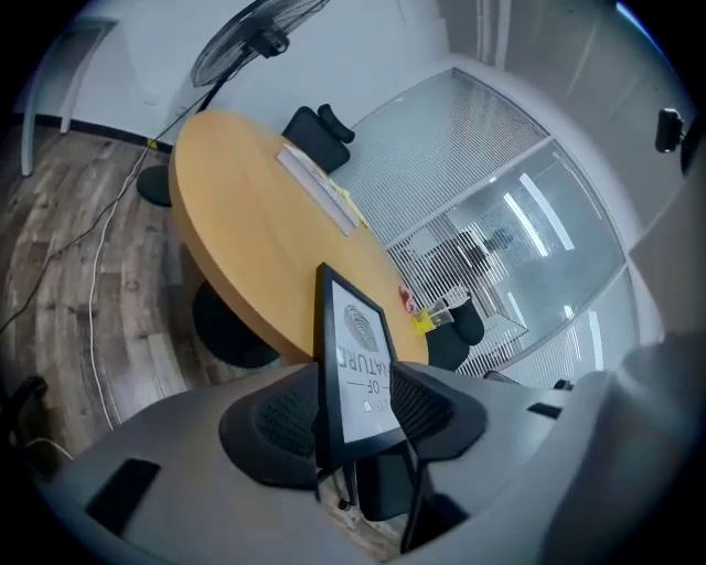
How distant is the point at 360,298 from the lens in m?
0.250

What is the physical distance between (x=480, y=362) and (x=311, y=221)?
1217 millimetres

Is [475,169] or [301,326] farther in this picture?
[475,169]

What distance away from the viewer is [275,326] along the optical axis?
0.389ft

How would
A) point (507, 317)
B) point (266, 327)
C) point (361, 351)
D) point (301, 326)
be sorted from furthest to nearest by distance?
point (507, 317) > point (361, 351) > point (301, 326) > point (266, 327)

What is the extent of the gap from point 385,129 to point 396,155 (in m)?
0.297

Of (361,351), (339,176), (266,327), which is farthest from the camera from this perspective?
(339,176)

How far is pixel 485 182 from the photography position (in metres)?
0.797

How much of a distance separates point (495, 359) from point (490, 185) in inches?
43.64

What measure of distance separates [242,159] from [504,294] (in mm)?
1274

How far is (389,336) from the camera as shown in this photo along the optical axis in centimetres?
26.1

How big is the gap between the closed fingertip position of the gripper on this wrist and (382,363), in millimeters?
109

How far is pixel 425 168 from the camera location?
948 mm

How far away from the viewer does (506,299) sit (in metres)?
0.800

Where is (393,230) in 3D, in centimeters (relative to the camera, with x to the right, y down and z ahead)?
(25.6, -34.0, 104.8)

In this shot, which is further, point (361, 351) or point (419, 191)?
point (419, 191)

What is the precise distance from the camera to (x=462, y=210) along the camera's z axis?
0.894m

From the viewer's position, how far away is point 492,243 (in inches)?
32.68

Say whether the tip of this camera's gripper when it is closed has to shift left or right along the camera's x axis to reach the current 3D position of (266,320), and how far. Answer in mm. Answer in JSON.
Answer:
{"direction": "left", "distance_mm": 74}

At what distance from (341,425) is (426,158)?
136.9 cm

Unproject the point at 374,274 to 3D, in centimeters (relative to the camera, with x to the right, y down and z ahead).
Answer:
(5.3, -2.0, 43.3)

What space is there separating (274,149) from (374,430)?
0.577m

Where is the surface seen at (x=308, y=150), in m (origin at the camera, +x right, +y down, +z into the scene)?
(-0.321, -0.923, 0.970)

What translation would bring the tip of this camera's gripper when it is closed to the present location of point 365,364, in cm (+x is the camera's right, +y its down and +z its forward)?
(0.5, 3.8, 6.2)

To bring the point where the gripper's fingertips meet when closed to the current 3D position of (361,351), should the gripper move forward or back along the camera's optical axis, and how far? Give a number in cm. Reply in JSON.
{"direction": "forward", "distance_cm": 7.0}

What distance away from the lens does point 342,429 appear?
0.095m

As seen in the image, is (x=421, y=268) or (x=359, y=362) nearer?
(x=359, y=362)
